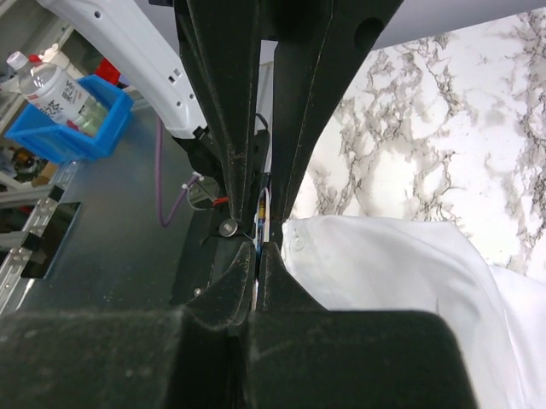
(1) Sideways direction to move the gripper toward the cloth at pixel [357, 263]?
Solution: Right.
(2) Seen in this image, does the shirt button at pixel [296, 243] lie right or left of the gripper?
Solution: Right.
